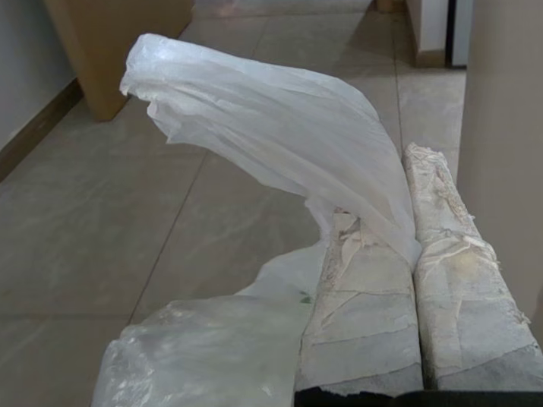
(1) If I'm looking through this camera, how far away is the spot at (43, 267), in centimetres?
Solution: 128.8 centimetres
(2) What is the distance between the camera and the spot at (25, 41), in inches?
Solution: 68.4 inches
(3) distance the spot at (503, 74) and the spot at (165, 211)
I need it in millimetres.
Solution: 1068 millimetres
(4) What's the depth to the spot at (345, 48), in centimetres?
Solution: 207.1 centimetres
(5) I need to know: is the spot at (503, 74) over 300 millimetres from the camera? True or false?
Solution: true
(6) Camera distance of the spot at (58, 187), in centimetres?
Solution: 155.5 centimetres
